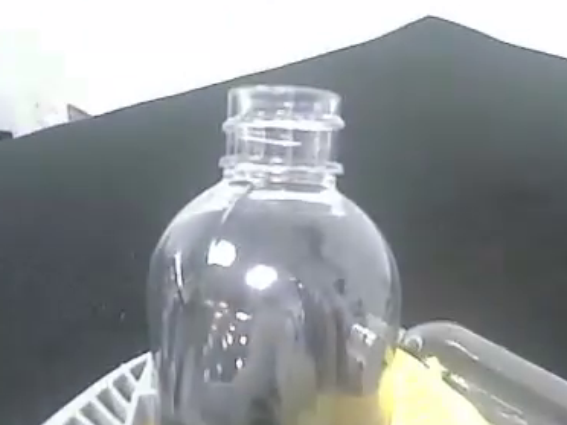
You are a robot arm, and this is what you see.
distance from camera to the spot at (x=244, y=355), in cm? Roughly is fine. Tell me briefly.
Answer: Looking through the camera, the spot at (x=244, y=355) is about 10 cm away.
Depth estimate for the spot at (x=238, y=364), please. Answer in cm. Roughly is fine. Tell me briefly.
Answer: From the viewpoint of this photo, the spot at (x=238, y=364) is 10 cm away.
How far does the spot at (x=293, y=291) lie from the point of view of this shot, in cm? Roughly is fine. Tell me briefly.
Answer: The distance between the lens and the spot at (x=293, y=291) is 11 cm.
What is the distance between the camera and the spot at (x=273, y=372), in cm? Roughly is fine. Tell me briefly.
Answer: From the lens, the spot at (x=273, y=372) is about 10 cm away.
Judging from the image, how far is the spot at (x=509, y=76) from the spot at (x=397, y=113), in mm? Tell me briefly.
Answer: The Euclidean distance from the spot at (x=509, y=76) to the spot at (x=397, y=113) measures 162 mm.
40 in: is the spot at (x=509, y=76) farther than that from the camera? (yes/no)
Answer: no
